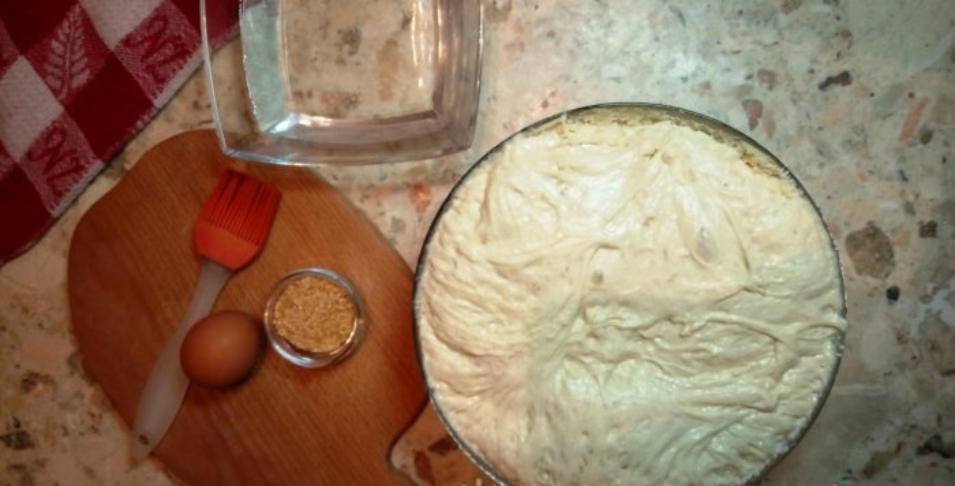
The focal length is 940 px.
How far from the camera would you say the point at (927,77) is?
Answer: Around 599 millimeters
Q: distance between the clear glass container at (306,354) and the brush handle at (172,369)?
Answer: Around 89 millimeters
Estimate depth: the brush bristles at (242,206).
Answer: Around 601 millimeters
